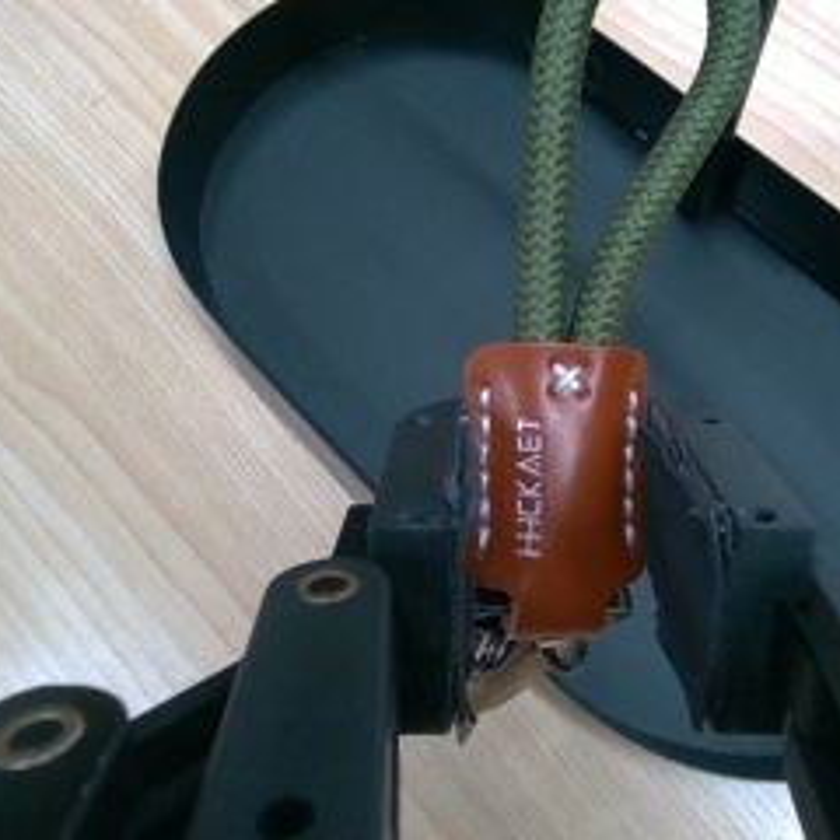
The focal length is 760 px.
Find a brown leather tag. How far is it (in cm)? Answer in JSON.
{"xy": [551, 393], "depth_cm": 9.6}
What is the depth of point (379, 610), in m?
0.07
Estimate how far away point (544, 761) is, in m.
0.21
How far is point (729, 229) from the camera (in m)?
0.25
